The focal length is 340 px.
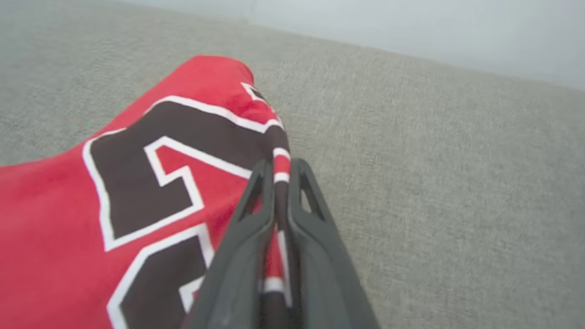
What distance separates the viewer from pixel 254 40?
295mm

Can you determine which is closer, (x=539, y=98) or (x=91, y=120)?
(x=91, y=120)

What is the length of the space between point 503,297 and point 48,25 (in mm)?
387

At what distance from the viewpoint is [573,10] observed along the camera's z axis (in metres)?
0.363

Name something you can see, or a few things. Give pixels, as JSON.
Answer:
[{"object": "red cloth", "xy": [21, 273]}]

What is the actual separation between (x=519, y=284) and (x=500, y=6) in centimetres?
35.4

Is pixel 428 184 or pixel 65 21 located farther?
pixel 65 21

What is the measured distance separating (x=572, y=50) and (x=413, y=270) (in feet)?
1.327

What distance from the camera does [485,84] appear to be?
27.1cm

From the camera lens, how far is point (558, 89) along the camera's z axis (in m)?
0.282

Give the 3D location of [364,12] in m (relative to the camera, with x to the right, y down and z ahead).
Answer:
(0.093, -0.194, 0.434)

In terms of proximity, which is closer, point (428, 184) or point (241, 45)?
point (428, 184)

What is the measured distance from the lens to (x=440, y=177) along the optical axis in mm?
196

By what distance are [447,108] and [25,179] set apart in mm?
258

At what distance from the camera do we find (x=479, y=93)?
10.22 inches

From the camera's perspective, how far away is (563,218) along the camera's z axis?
0.183 metres

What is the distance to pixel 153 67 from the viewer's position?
0.837 ft

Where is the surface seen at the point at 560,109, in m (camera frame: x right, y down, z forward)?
(0.204, -0.042, 0.254)
